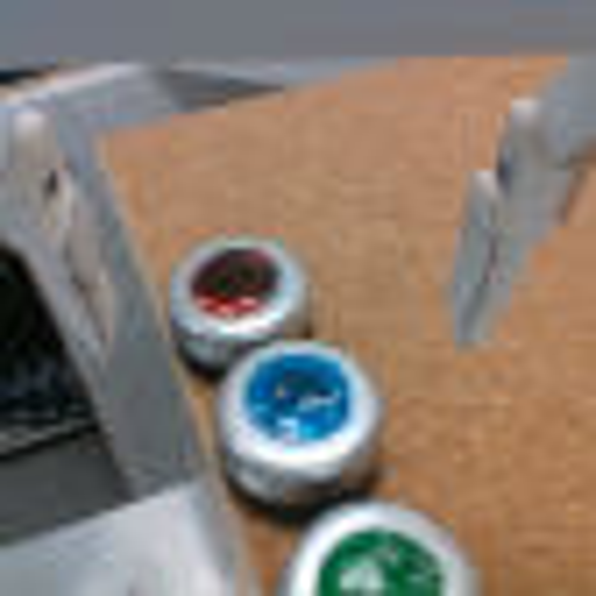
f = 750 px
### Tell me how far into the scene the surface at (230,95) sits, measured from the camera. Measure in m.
1.133 m

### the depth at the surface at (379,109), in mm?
507 mm

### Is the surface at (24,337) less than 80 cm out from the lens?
No

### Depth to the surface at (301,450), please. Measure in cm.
28.0 cm

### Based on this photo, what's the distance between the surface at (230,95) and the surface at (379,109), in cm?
67.2 cm

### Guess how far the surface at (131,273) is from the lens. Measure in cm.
127.2 cm

